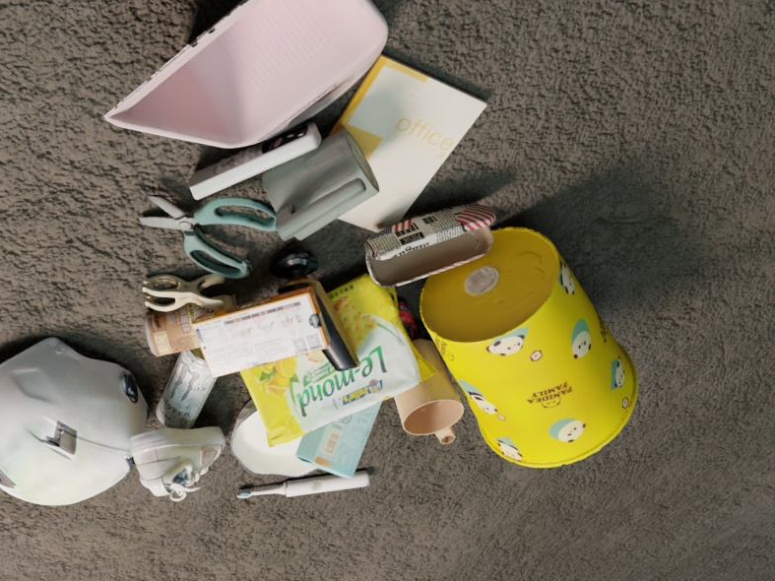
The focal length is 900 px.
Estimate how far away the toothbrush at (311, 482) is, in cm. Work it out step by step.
Opposite edges: (237, 496), (369, 478)
Actual span across the view ≈ 22.2 cm
Span in pixels = √((369 − 237)² + (496 − 478)²) = 133 px
Depth = focal length × actual span ÷ span in pixels = 900 × 22.2 ÷ 133 = 150.2 cm
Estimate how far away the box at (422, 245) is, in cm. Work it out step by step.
Opposite edges: (365, 263), (495, 219)
Actual span across the view ≈ 16.5 cm
Span in pixels = √((495 − 365)² + (263 − 219)²) = 137 px
Depth = focal length × actual span ÷ span in pixels = 900 × 16.5 ÷ 137 = 108.4 cm
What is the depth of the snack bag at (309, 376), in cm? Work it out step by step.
Opposite edges: (250, 396), (402, 324)
Actual span across the view ≈ 22.0 cm
Span in pixels = √((402 − 250)² + (396 − 324)²) = 168 px
Depth = focal length × actual span ÷ span in pixels = 900 × 22.0 ÷ 168 = 117.9 cm
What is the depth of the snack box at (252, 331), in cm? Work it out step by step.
Opposite edges: (201, 350), (320, 315)
Actual span across the view ≈ 14.9 cm
Span in pixels = √((320 − 201)² + (350 − 315)²) = 124 px
Depth = focal length × actual span ÷ span in pixels = 900 × 14.9 ÷ 124 = 108.1 cm
